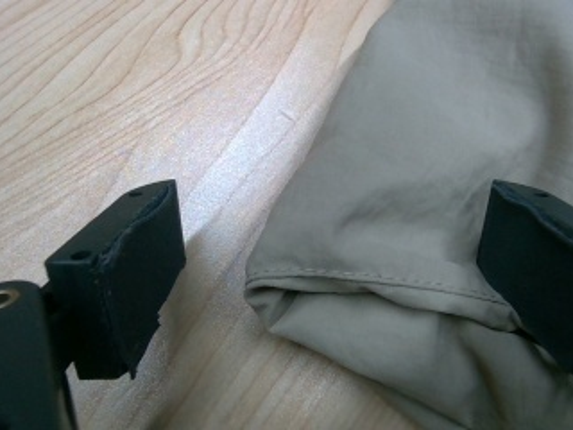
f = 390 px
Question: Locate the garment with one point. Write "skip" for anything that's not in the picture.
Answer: (464, 180)

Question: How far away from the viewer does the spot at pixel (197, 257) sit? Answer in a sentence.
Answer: The camera sees the spot at pixel (197, 257) at a depth of 10.4 cm.

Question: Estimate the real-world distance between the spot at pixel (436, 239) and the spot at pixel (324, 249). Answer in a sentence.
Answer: The distance separating the spot at pixel (436, 239) and the spot at pixel (324, 249) is roughly 3.0 cm.

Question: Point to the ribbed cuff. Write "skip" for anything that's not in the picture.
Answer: skip

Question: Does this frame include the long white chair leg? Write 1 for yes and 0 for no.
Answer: 0

